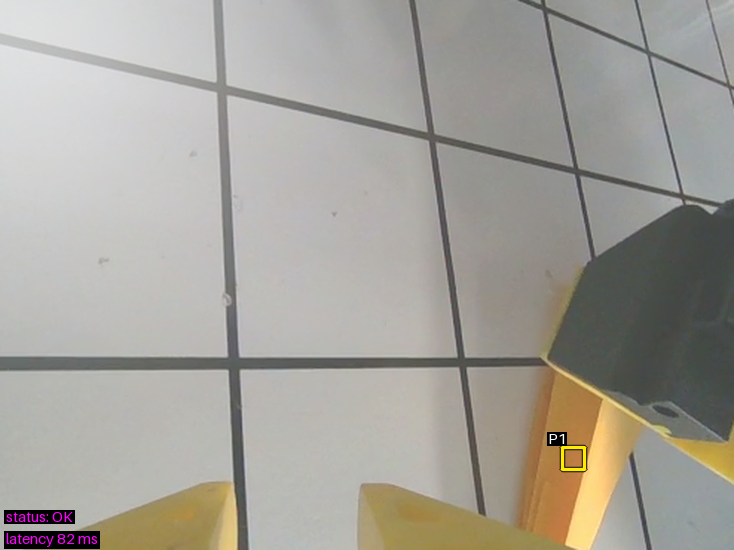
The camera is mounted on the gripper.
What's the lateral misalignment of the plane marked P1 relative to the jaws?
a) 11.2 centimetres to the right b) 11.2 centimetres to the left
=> a) 11.2 centimetres to the right
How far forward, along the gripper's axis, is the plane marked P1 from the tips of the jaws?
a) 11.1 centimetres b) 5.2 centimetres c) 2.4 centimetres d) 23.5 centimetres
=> a) 11.1 centimetres
